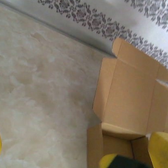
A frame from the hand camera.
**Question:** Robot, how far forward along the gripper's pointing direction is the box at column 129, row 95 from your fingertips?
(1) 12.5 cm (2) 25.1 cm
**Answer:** 2

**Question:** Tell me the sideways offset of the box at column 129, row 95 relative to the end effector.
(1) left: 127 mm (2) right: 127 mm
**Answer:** 2

